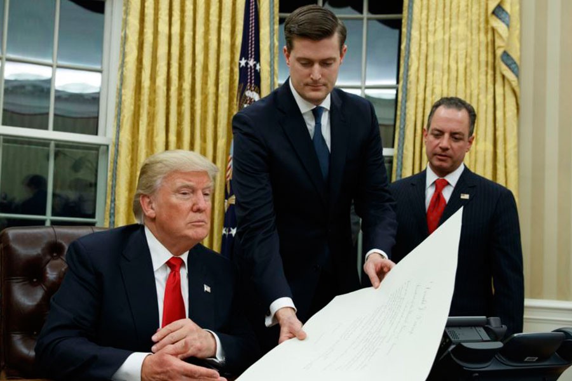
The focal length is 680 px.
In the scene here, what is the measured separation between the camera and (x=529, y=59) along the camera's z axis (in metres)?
4.32

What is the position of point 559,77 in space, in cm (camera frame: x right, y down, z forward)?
(172, -71, 428)

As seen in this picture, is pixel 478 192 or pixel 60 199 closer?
pixel 478 192

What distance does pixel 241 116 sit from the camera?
2133mm

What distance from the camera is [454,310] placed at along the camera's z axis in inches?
103

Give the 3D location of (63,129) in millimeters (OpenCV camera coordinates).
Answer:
(-1397, -385, 4277)

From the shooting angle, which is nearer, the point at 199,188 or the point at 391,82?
the point at 199,188

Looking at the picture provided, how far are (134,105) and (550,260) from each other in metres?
2.72

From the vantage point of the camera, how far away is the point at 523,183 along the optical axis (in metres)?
4.29

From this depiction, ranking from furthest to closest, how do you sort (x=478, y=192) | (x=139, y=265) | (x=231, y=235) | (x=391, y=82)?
(x=391, y=82) > (x=231, y=235) > (x=478, y=192) > (x=139, y=265)

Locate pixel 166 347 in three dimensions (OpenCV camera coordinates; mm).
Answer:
(-297, 389, 1688)

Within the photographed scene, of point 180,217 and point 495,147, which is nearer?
point 180,217

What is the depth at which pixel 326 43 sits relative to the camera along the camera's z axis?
1.94 m

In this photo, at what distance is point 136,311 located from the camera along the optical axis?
185 centimetres

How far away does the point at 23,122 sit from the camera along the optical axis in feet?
13.7

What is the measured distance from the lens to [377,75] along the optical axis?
188 inches

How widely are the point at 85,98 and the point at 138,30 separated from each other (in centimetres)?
62

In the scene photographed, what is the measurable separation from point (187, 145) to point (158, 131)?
192 mm

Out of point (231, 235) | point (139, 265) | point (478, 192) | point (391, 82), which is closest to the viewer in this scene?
point (139, 265)

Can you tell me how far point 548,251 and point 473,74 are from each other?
1195mm

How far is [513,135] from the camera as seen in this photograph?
418cm

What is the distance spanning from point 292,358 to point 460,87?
323cm

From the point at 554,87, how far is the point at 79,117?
9.85 ft
